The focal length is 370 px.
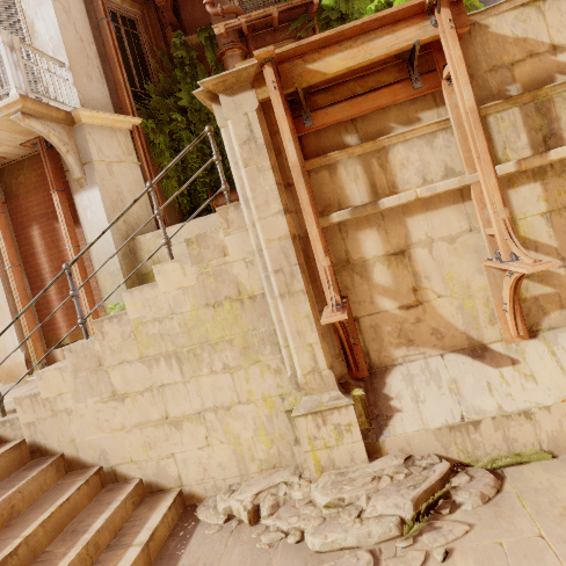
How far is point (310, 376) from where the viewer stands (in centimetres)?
404

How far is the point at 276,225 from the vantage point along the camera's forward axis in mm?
3896

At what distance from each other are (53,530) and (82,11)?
8749 mm

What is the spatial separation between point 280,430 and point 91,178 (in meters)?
5.61

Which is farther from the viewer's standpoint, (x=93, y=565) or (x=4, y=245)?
(x=4, y=245)

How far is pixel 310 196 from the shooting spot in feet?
12.1

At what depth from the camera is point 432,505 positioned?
3506 millimetres

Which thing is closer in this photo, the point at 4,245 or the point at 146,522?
the point at 146,522

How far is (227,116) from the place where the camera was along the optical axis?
3832 millimetres

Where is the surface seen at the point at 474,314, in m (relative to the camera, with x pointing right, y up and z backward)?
(2.11, -0.33, -4.03)

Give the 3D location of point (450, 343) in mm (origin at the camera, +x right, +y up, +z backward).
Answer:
(1866, -657, -4113)

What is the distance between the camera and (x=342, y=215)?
13.1 ft

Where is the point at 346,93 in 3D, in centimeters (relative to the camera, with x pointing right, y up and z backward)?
(71, 212, -393)

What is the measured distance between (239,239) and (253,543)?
3.04 meters

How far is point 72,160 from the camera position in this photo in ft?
22.0

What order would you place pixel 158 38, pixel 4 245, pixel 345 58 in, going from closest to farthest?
pixel 345 58
pixel 4 245
pixel 158 38

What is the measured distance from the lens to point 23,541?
3.83 m

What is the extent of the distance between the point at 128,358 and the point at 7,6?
8.00 m

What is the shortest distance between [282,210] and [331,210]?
0.63m

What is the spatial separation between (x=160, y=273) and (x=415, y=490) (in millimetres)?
3465

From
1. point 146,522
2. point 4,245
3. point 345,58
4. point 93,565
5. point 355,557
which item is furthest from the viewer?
point 4,245

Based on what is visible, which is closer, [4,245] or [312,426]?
[312,426]

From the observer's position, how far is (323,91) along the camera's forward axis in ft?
13.0
